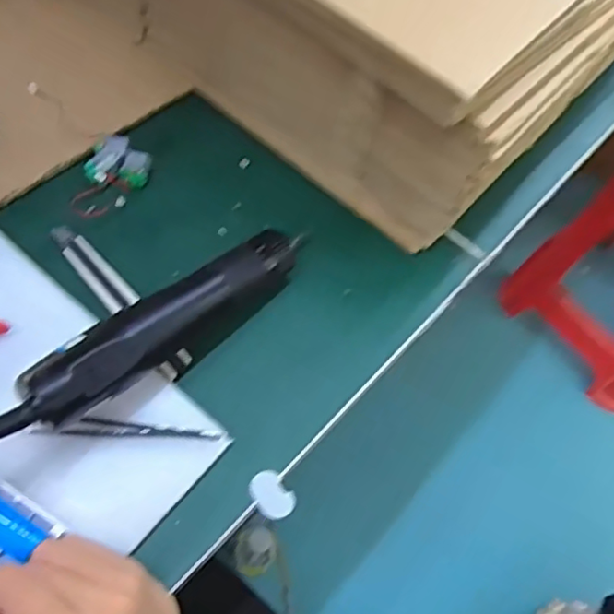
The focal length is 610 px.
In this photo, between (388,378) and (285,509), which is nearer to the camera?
(285,509)

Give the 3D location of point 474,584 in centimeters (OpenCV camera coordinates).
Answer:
(28.5, 47.4, 101.7)

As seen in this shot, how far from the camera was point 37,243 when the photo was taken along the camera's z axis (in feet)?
1.36

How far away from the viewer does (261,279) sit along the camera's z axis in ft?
1.32

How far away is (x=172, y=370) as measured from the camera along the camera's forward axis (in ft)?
1.23

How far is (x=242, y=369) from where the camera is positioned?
1.344ft

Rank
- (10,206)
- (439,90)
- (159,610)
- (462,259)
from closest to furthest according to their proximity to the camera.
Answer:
(159,610), (439,90), (10,206), (462,259)

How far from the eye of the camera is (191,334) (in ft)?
1.22

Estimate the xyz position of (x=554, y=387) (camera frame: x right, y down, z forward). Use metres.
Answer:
(0.511, 0.169, 1.272)

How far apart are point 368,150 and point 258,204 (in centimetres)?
9.0

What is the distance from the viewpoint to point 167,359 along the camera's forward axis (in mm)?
357

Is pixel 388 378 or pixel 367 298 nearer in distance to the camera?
pixel 367 298

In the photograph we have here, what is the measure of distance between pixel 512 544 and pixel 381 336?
0.80 m

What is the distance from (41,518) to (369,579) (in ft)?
2.65

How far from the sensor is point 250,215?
0.46 m

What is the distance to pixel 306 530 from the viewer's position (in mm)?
1014

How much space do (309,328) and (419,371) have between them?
0.88m

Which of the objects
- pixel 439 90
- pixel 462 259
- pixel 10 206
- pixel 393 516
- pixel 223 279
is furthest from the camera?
pixel 393 516

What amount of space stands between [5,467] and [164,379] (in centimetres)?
10.2

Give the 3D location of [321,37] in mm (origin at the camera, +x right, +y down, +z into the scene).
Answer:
(8, -172, 404)

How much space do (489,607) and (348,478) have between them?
314 millimetres

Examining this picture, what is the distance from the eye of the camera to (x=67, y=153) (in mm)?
452

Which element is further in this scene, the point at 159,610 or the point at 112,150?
the point at 112,150
